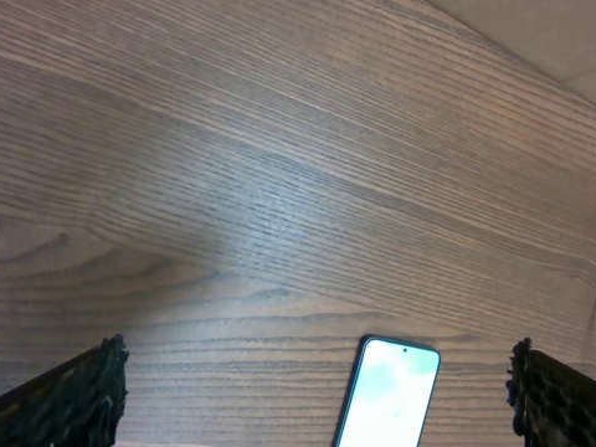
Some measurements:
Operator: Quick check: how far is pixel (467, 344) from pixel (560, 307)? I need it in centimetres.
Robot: Just about 11.9cm.
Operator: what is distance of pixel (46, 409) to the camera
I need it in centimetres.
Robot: Around 7.2cm.
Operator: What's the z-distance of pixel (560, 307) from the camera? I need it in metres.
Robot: Roughly 0.386m.
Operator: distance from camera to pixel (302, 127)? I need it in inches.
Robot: I'd say 11.7in.
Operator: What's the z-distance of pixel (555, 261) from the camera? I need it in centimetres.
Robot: About 38.1cm from the camera.
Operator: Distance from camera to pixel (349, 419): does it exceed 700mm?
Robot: no
